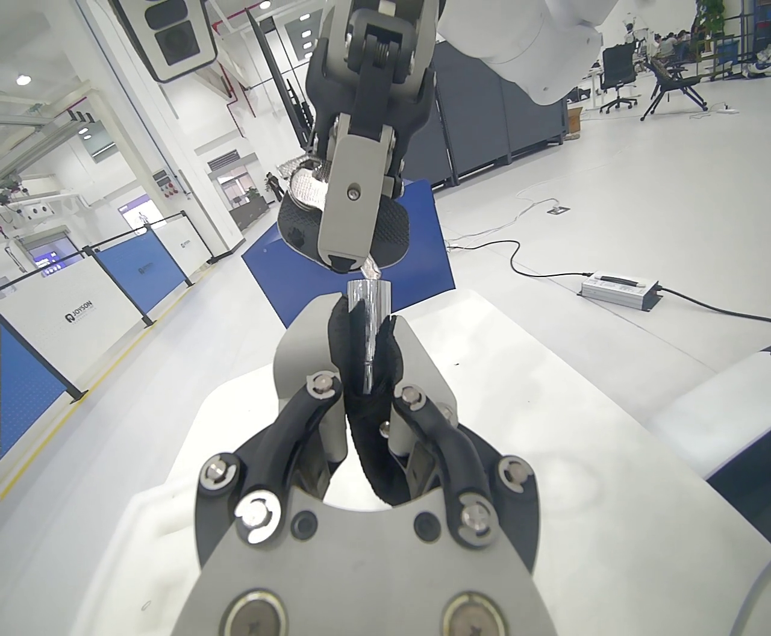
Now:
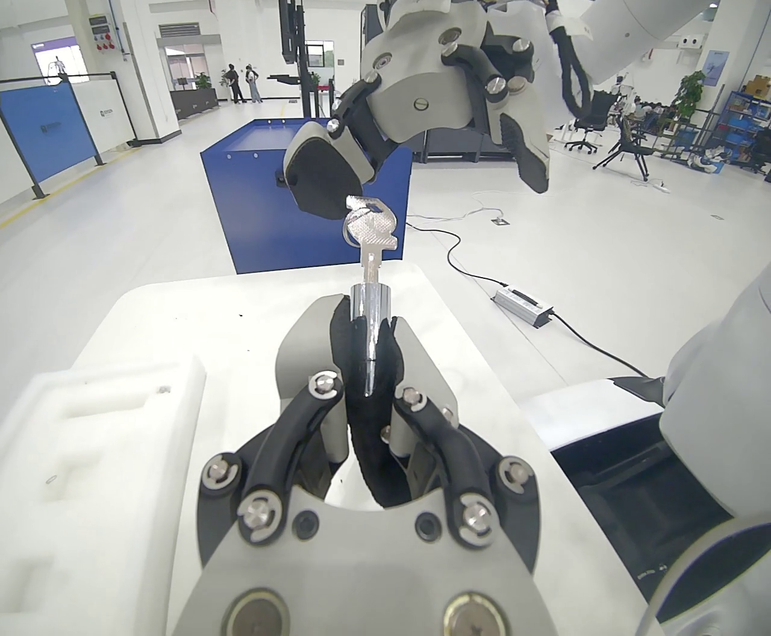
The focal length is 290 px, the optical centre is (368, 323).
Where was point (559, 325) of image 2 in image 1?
[675, 300]
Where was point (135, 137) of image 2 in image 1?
[211, 255]
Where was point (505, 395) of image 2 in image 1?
[632, 425]
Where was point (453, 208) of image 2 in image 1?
[501, 215]
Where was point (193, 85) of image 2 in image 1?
[246, 200]
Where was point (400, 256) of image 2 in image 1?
[452, 285]
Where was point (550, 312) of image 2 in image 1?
[658, 288]
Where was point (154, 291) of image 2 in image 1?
[230, 388]
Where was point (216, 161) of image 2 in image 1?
[256, 257]
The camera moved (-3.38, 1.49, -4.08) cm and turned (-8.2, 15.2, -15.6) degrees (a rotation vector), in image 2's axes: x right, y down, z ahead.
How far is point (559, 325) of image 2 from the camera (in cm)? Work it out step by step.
Same point in image 1: (675, 300)
Lens distortion: too large to triangulate
Depth by eye ≈ 143.5 cm
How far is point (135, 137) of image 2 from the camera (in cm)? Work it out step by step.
Same point in image 1: (211, 255)
Lens distortion: too large to triangulate
Depth by eye ≈ 462.2 cm
